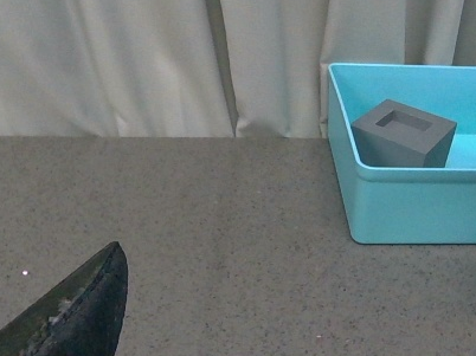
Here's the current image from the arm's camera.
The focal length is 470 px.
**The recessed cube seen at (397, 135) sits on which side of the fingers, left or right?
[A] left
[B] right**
B

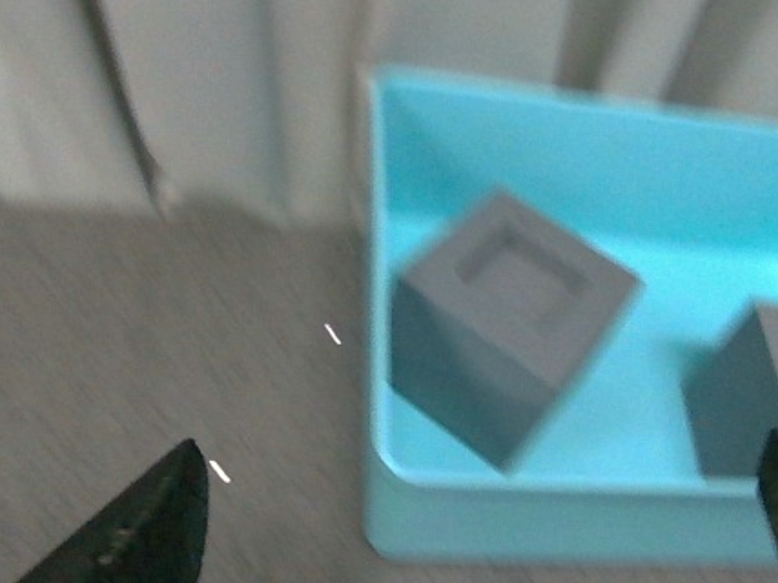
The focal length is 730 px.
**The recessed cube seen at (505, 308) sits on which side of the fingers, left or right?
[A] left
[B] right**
B

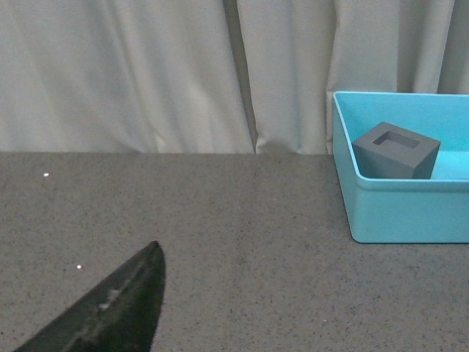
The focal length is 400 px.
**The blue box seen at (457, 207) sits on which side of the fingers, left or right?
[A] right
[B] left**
A

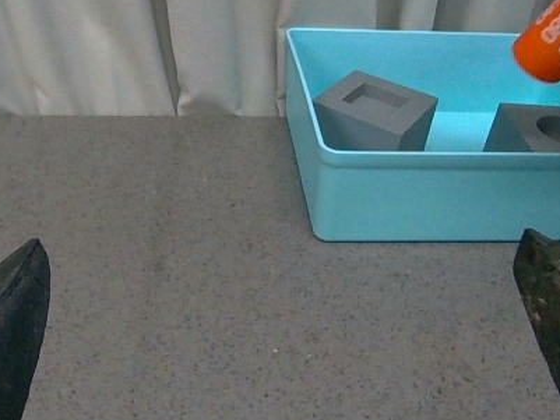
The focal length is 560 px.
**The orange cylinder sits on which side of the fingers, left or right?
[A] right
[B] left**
A

